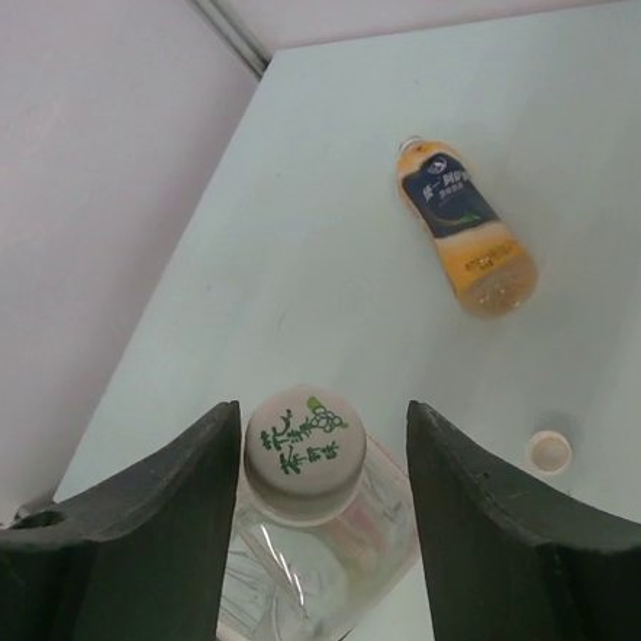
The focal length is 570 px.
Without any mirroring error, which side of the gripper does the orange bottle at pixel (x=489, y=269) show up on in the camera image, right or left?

right

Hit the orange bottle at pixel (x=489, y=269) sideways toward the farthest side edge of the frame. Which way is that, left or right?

left

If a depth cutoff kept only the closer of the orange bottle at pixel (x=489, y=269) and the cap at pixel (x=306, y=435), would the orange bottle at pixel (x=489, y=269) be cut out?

yes

